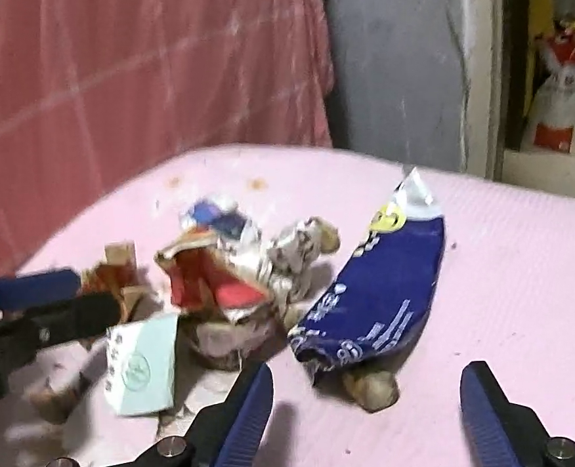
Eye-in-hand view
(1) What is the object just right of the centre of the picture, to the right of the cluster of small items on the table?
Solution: It is a dark blue wrapper or packet with a pale, yellowish top end.
(2) Farther one, the surface at [151, 182] or the surface at [66, 380]? Answer in a sentence.
Solution: Of the surface at [151, 182] and the surface at [66, 380], the more distant from the viewpoint is the surface at [151, 182].
(3) Checking: how far is the dark blue chip bag at [379, 293] from my camera right now? Answer in a sentence.
Solution: From the look of it, the dark blue chip bag at [379, 293] is 163 mm from the camera.
(4) Depth of the surface at [451, 286] from the viewer? Answer in a sentence.
Solution: Looking through the camera, the surface at [451, 286] is about 167 mm away.
(5) Tell me which of the surface at [441, 37] and the surface at [332, 79] sits nearer to the lens. Answer in a sentence.
Solution: Of the surface at [441, 37] and the surface at [332, 79], the one in front from the camera's view is the surface at [441, 37].
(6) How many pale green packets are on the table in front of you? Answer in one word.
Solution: One
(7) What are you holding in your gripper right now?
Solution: nothing
